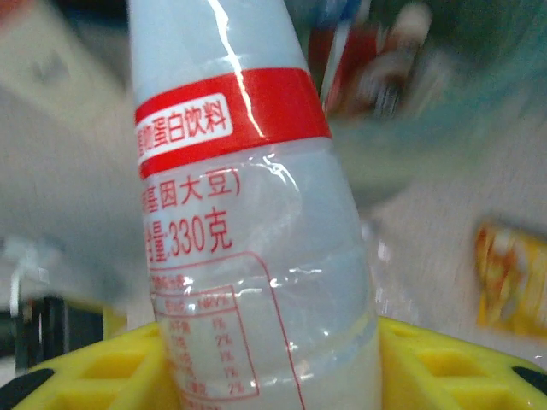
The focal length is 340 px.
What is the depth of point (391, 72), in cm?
29.2
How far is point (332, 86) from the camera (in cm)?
32.1
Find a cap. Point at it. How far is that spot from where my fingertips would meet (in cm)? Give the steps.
Where the fingertips would meet: at (279, 332), depth ≈ 9.3 cm
Cap: at (413, 23), depth ≈ 30.5 cm
Ahead = object depth - fingertip depth = 30.5 - 9.3 = 21.2 cm
Right of the fingertips ≈ 12.6 cm
Down from the fingertips ≈ -20.5 cm
Straight-line distance = √(ahead² + right² + down²) = √(21.2² + 12.6² + (-20.5)²) = 32.1 cm
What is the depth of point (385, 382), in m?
0.072
